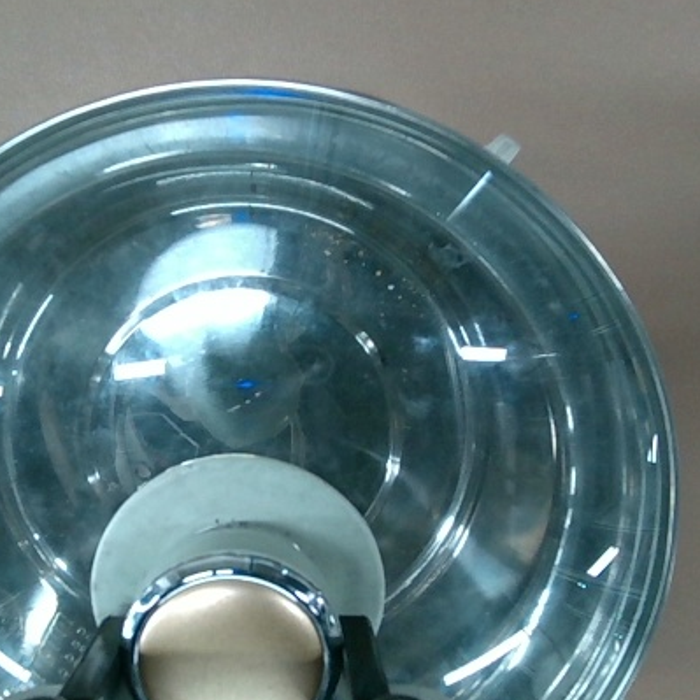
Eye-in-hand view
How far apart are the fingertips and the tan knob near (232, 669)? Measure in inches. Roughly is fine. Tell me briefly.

About 1 in straight-line.

